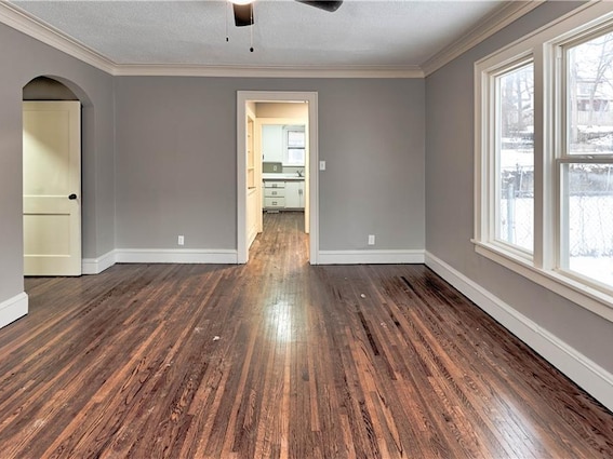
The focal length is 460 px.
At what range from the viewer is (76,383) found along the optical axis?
8.03ft

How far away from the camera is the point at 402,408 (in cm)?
224

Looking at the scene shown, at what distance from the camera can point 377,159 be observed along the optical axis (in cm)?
566

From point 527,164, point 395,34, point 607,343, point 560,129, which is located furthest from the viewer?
point 395,34

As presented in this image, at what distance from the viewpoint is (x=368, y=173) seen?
567 cm

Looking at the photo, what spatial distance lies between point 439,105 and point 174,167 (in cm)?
318

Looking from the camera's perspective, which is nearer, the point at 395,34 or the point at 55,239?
the point at 395,34

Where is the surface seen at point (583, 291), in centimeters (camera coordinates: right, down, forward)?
(149, 33, 251)

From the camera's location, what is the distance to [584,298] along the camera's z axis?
2515 millimetres

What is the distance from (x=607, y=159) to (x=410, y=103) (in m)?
3.37

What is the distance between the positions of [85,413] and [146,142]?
399 centimetres

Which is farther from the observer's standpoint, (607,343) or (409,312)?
(409,312)

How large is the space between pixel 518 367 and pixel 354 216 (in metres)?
3.21

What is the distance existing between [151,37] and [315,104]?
2066 mm

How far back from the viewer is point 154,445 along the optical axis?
191cm

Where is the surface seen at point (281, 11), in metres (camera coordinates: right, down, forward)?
(-0.19, -1.67, 3.48)

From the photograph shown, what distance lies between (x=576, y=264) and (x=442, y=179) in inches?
92.8

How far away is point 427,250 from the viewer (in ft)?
18.5

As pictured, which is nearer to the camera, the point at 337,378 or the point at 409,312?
the point at 337,378

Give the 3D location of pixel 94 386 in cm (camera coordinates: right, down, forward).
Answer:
(-114, 84, 243)

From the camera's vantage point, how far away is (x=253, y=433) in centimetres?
201

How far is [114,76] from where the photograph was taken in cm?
540

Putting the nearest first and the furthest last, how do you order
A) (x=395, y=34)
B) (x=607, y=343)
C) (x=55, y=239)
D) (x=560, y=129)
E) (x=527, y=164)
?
(x=607, y=343)
(x=560, y=129)
(x=527, y=164)
(x=395, y=34)
(x=55, y=239)
